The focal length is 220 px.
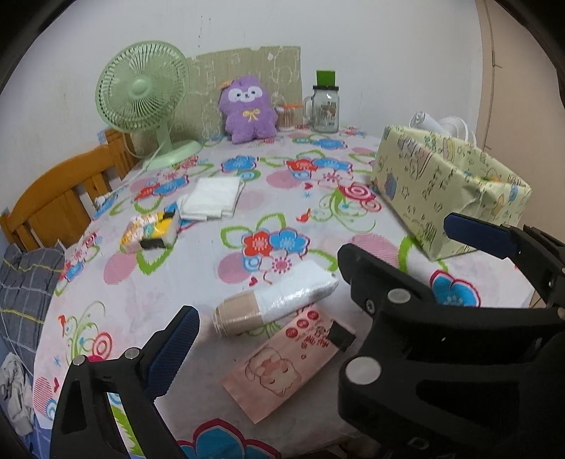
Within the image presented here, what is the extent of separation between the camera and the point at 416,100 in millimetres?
640

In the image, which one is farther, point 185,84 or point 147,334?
point 185,84

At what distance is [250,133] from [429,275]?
0.503 meters

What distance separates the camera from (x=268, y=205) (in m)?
0.279

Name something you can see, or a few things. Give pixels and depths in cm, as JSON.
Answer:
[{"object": "pale green round desk fan", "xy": [141, 92], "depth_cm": 27.9}]

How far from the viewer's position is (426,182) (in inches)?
6.90

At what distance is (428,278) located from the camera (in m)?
0.177

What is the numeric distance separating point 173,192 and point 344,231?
0.291 m

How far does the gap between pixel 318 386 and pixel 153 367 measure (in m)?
0.105

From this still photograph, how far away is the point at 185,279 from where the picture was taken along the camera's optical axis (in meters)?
0.195

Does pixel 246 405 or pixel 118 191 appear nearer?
pixel 246 405

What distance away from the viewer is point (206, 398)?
11.6 cm

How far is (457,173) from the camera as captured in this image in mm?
133

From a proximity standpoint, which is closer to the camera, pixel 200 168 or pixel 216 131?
pixel 200 168

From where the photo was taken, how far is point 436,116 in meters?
0.699

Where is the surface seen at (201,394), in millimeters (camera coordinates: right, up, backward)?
(-58, -103, -118)

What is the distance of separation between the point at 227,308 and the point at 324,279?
0.253 feet

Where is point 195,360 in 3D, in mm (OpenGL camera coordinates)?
(-67, -85, -137)
